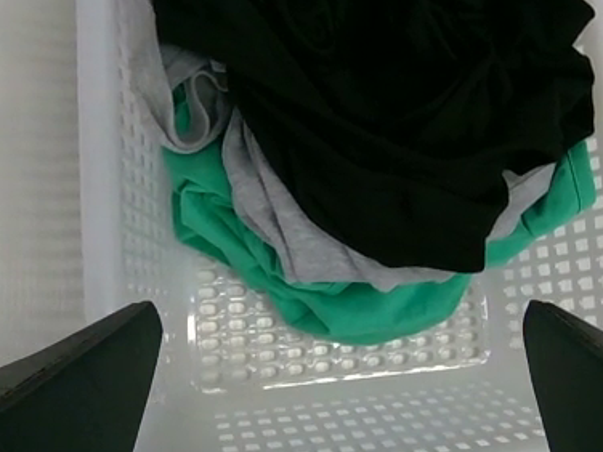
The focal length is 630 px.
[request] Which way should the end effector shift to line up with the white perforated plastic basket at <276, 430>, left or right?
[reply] It's left for the white perforated plastic basket at <276, 430>.
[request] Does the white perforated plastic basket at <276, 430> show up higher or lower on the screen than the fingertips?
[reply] In the photo, the white perforated plastic basket at <276, 430> appears lower than the fingertips.
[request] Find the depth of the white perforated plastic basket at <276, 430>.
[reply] I'd say 309 mm.
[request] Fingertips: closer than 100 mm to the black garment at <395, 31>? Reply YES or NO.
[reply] NO
